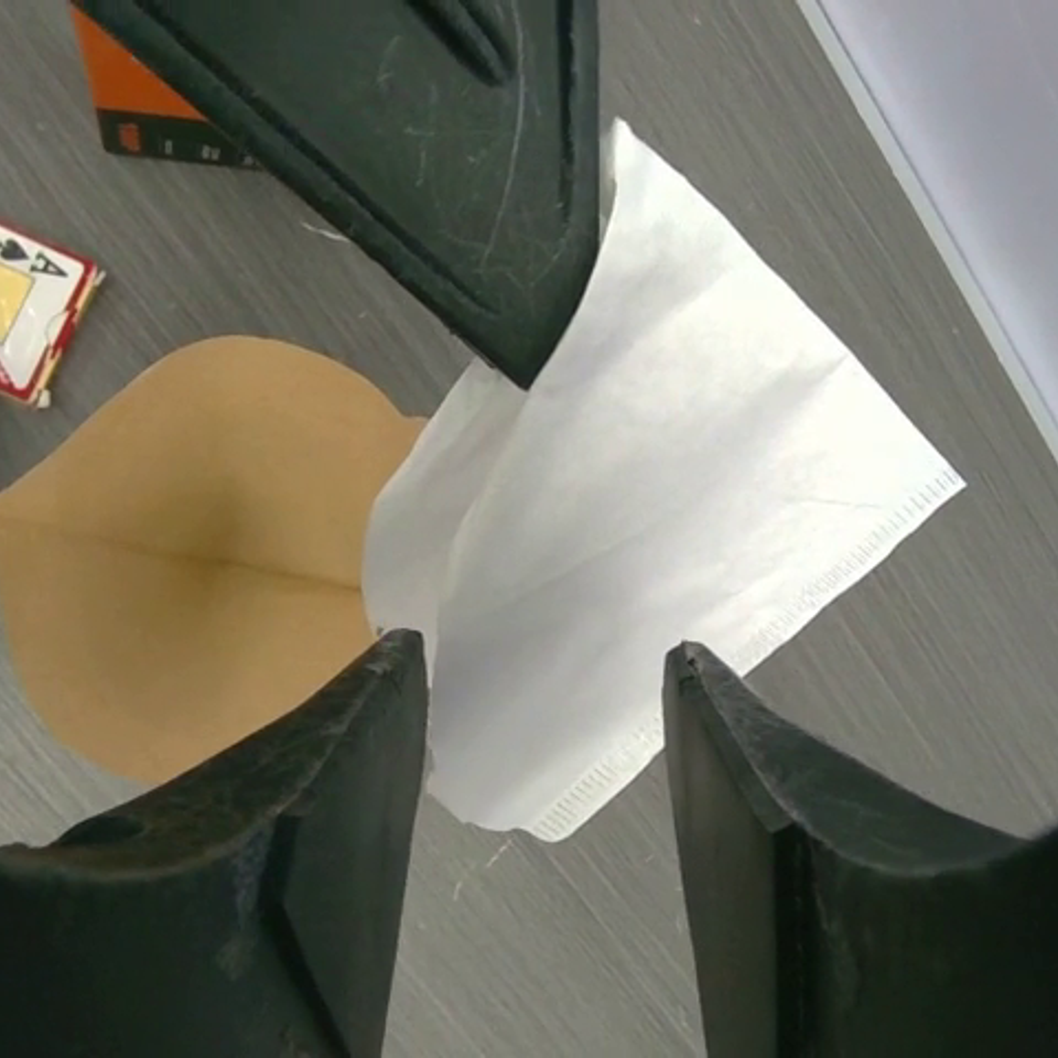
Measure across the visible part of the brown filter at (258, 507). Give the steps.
Physical span ≈ 10.8 cm
Opposite edges: (25, 698), (389, 401)
Span in pixels = sqrt((389 - 25)^2 + (698 - 401)^2) = 470 px
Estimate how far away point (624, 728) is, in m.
0.191
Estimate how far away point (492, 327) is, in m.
0.112
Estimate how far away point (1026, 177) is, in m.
0.554
